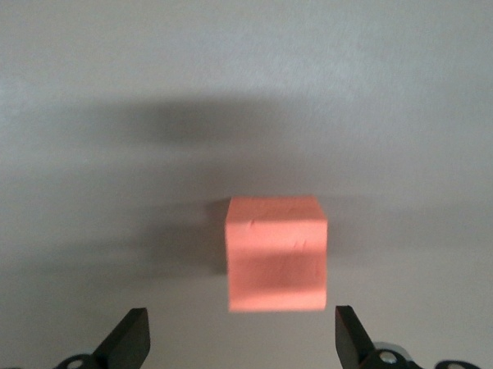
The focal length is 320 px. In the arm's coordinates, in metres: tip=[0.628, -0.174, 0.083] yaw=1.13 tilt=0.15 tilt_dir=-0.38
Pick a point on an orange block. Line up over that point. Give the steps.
Orange block: at (276, 255)
Going straight down, the gripper lands at: (245, 276)
Offset right in the image ~ 0.020 m
Offset up in the image ~ 0.013 m
Image right, in the arm's axes = (cos(yaw), sin(yaw)) = (cos(1.13), sin(1.13)) = (0.427, 0.904)
Image up, in the arm's axes = (-sin(yaw), cos(yaw)) = (-0.904, 0.427)
Move = offset right * image right + offset up * image up = 0.020 * (0.427, 0.904) + 0.013 * (-0.904, 0.427) = (-0.003, 0.024) m
Target = tip + move = (0.628, -0.174) + (-0.003, 0.024) = (0.625, -0.150) m
Distance to move = sqrt((-0.003)**2 + 0.024**2) = 0.024 m
Lined up before moving (within 0.02 m)? 0.024 >= 0.02, so no
